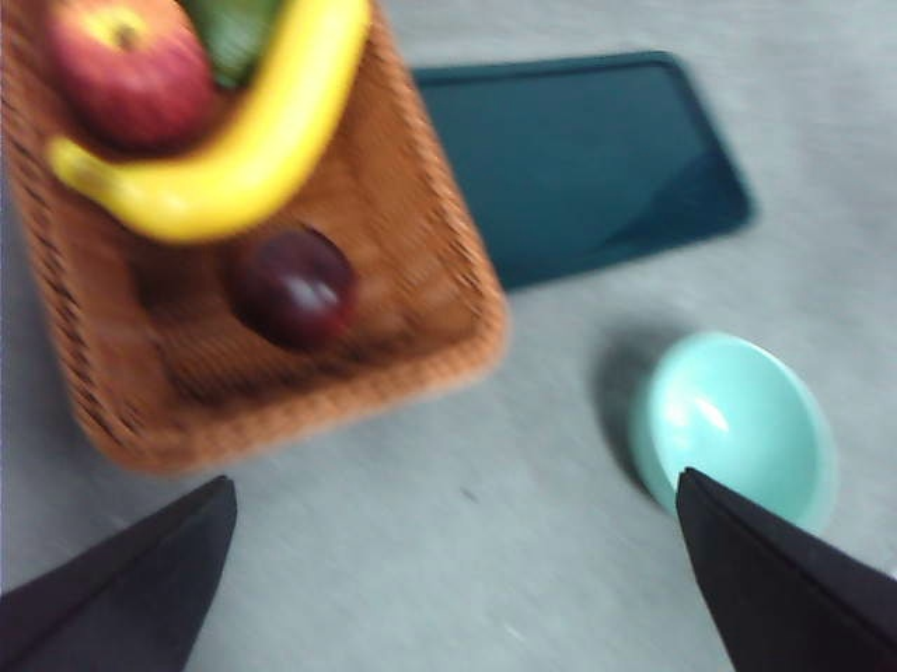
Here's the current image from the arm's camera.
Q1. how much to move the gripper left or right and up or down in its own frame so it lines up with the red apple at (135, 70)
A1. 14.4 cm to the left; 8.2 cm up

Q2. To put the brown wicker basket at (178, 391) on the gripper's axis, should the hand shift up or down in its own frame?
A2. down

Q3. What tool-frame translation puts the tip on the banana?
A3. 11.7 cm to the left; 2.9 cm up; 20.3 cm forward

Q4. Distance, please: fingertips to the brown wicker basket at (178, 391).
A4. 23.0 cm

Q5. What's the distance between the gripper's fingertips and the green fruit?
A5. 30.1 cm

